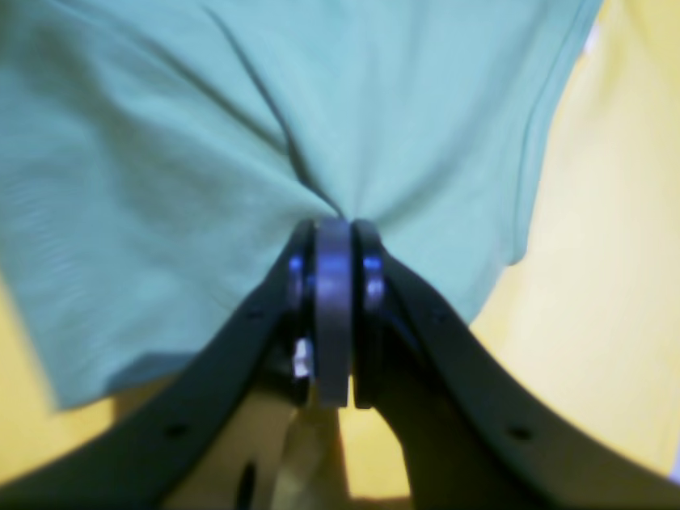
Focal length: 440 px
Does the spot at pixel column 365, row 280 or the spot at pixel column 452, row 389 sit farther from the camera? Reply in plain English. The spot at pixel column 365, row 280 is the more distant one.
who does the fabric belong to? i can't tell who owns it from the photo.
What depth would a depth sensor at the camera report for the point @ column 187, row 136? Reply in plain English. Maybe 13.3 centimetres.
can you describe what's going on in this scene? a dark gripper reaches in from the bottom of the view, with its fingers closed at the edge of a piece of light blue-green cloth. the cloth is creased and lies over a yellowish surface. the picture is a bit blurry overall.
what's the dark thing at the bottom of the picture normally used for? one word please gripping
